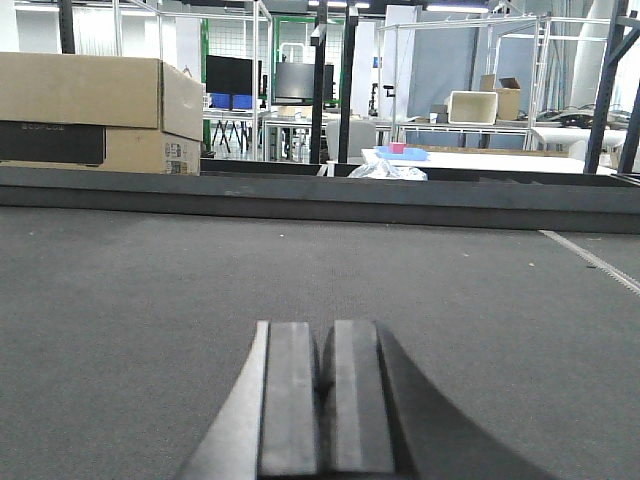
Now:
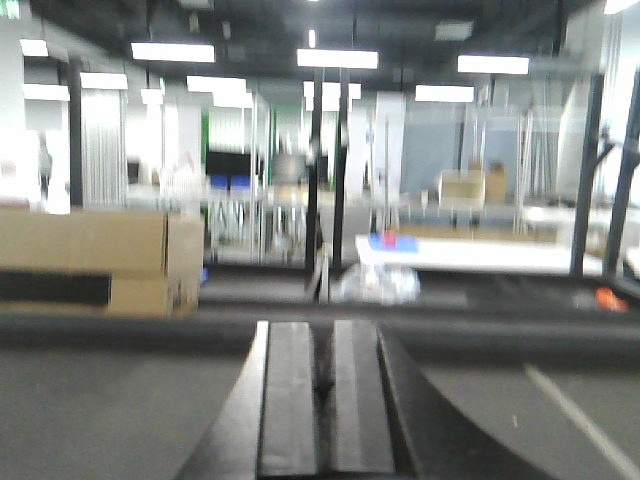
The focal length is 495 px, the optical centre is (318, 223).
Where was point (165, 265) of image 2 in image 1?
[161, 116]
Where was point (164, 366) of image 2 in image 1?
[164, 221]
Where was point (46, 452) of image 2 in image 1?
[38, 276]
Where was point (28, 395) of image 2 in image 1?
[21, 237]
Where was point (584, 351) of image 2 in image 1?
[605, 214]
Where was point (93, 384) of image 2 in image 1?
[89, 230]
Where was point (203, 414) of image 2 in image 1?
[205, 254]
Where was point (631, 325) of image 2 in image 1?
out of view
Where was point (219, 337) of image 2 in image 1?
[221, 197]
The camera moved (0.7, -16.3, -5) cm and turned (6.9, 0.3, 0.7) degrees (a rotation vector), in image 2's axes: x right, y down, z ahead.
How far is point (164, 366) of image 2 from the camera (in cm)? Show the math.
Same point in image 1: (164, 221)
Lens distortion: small
Without the rotation = (164, 221) rotated by (-6.9, -0.3, -0.7) degrees = (160, 283)
Shift in y = 283 - 366 = -83 px
Pixels from centre = 283 - 223 = 60 px
Depth = (focal length * move down - pixels from centre * move ahead) / shift = (495 * (-16.3) - 60 * (-5)) / (-83) = (-8068.5 - (-300)) / (-83) = -7768.5 / (-83) = 93.6 cm
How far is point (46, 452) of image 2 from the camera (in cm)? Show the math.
Same point in image 1: (38, 276)
Lens distortion: small
Without the rotation = (38, 276) rotated by (-6.9, -0.3, -0.7) degrees = (30, 341)
Shift in y = 341 - 452 = -111 px
Pixels from centre = 341 - 223 = 118 px
Depth = (focal length * move down - pixels from centre * move ahead) / shift = (495 * (-16.3) - 118 * (-5)) / (-111) = (-8068.5 - (-590)) / (-111) = -7478.5 / (-111) = 67.4 cm
